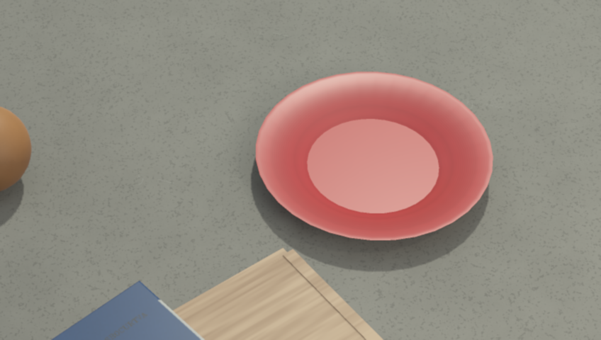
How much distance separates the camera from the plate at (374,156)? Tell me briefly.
35.3 in.
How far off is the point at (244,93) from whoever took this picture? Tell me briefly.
That's 37.2 in.
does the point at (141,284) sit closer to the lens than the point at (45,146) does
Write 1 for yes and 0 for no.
1
